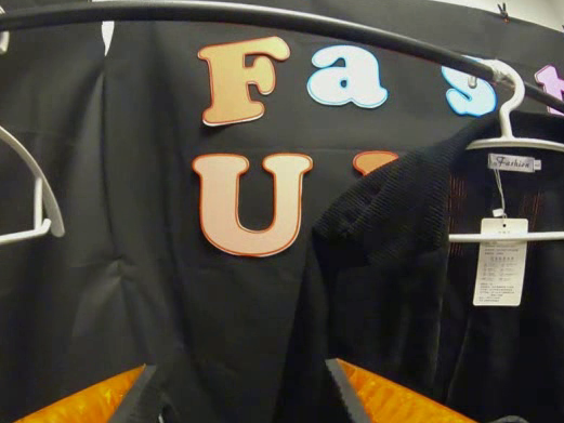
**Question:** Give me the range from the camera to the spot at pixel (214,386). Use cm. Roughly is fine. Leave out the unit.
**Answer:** 103

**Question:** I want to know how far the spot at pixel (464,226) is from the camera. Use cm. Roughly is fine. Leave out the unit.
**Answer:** 31

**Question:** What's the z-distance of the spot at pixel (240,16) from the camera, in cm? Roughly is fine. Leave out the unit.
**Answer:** 21

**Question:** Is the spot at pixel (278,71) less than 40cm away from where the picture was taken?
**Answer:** No.

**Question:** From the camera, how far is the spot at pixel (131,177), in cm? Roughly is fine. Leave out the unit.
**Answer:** 103

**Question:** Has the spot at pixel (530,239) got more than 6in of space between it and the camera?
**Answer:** Yes.

